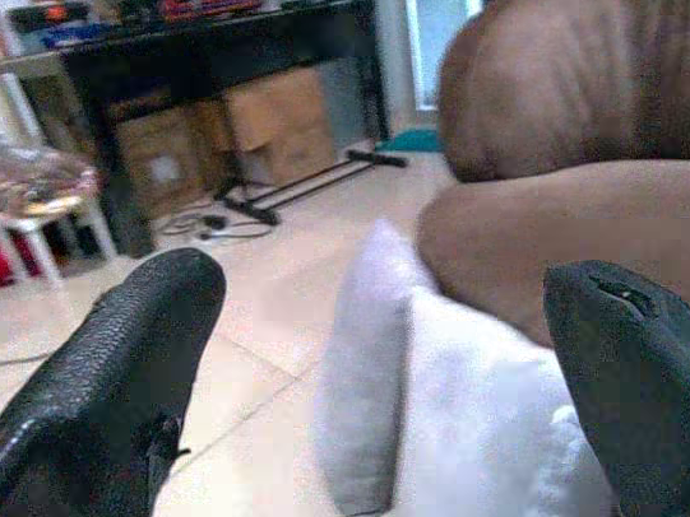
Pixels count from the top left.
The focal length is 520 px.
(1) Ranking the grey pillow @ (461, 429) and the surface at (392, 321) by distance from the camera, which comes out farther?
Solution: the surface at (392, 321)
(2) how far away is the white stool @ (35, 222) from the camera in this shot
Solution: 145.8 centimetres
